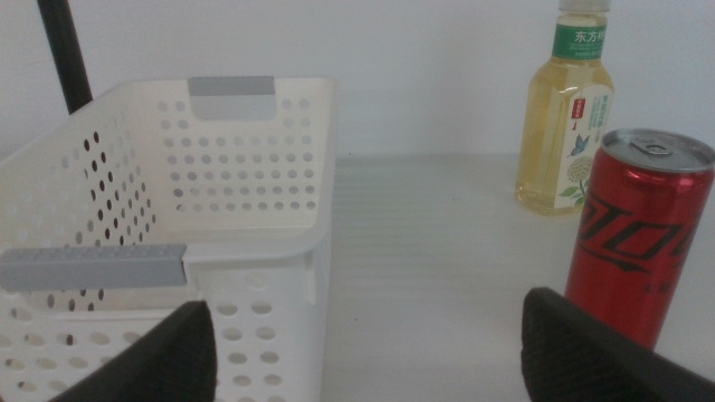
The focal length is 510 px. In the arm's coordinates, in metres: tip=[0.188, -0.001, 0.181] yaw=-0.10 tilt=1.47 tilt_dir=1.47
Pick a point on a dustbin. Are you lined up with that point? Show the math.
Dustbin: at (263, 168)
Where the gripper would land, going straight down: below the image
Gap right in the image ≈ -0.088 m
Gap up in the image ≈ 0.326 m
Image right, in the arm's axes = (cos(yaw), sin(yaw)) = (cos(-0.10), sin(-0.10)) = (0.995, -0.100)
Image up, in the arm's axes = (-sin(yaw), cos(yaw)) = (0.100, 0.995)
Move = gap right × image right + gap up × image up = -0.088 × (0.995, -0.100) + 0.326 × (0.100, 0.995) = (-0.055, 0.333) m
Target = tip + move = (0.188, -0.001) + (-0.055, 0.333) = (0.133, 0.332) m
Distance to move = √((-0.055)² + 0.333²) = 0.338 m
Lined up (within 0.02 m)? 0.338 ≥ 0.02, so no
